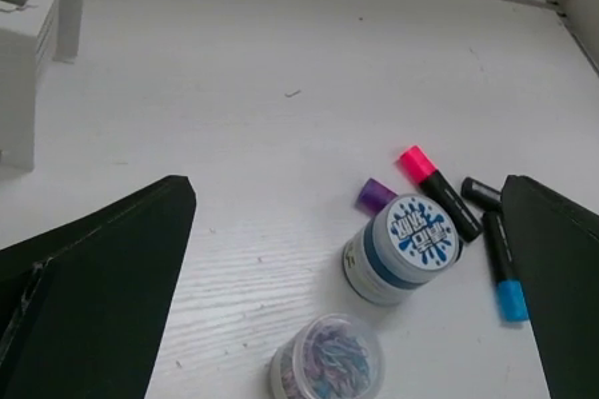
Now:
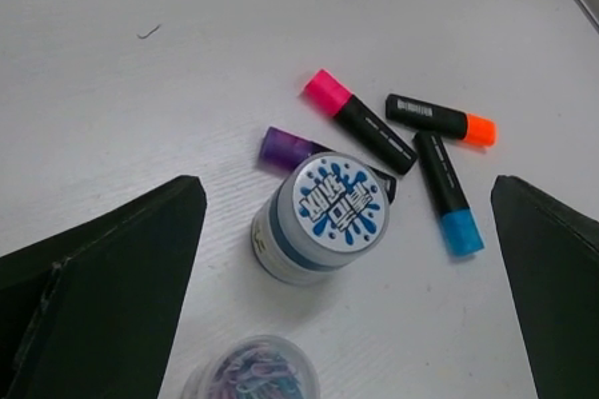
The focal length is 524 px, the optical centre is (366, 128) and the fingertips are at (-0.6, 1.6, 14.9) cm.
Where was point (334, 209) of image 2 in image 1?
[416, 235]
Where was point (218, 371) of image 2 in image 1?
[310, 333]
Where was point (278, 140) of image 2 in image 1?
[375, 189]
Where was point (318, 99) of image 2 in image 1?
[409, 168]
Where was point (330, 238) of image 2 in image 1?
[410, 255]
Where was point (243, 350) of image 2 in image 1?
[331, 324]
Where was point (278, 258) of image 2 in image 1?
[364, 271]
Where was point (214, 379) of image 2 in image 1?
[307, 338]
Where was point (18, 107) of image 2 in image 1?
[198, 126]
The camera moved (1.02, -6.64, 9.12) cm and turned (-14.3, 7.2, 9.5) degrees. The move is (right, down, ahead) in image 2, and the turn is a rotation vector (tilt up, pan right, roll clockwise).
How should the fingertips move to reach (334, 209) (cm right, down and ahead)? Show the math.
In image 1: (416, 235)
Lens distortion: small
Corrected for the turn = (416, 235) rotated by (14.3, -7.2, -9.5) degrees = (355, 99)
Parallax in y = 99 - 209 = -110 px
Pixels from centre = 99 - 128 = -29 px
Depth = (focal length × move down - pixels from centre × move ahead) / parallax = (524 × (-6.64) - (-29) × 9.12) / (-110) = (-3479.36 - (-264.48)) / (-110) = -3214.88 / (-110) = 29.2 cm
Right of the camera = (x - centre x) × depth / focal length = (334 - 366) × 29.2 / 524 = -1.8 cm
Down from the camera = (y - centre y) × depth / focal length = (209 - 128) × 29.2 / 524 = 4.5 cm
From the fingertips = (right, down, depth) - fingertips = (-1.8, 4.5, 29.2) - (-0.6, 1.6, 14.9) = (-1.2, 2.9, 14.3) cm
If I closed now, would that point be between the fingertips? no
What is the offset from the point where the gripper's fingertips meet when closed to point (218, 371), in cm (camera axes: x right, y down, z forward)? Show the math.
In image 1: (310, 333)
Lens distortion: small
Corrected for the turn = (310, 333) rotated by (14.3, -7.2, -9.5) degrees = (271, 207)
Parallax in y = 207 - 371 = -164 px
Pixels from centre = 207 - 128 = 79 px
Depth = (focal length × move down - pixels from centre × move ahead) / parallax = (524 × (-6.64) - 79 × 9.12) / (-164) = (-3479.36 - 720.48) / (-164) = -4199.84 / (-164) = 25.6 cm
Right of the camera = (x - centre x) × depth / focal length = (218 - 366) × 25.6 / 524 = -7.2 cm
Down from the camera = (y - centre y) × depth / focal length = (371 - 128) × 25.6 / 524 = 11.9 cm
From the fingertips = (right, down, depth) - fingertips = (-7.2, 11.9, 25.6) - (-0.6, 1.6, 14.9) = (-6.6, 10.3, 10.7) cm
If I closed now, would that point be between the fingertips? no
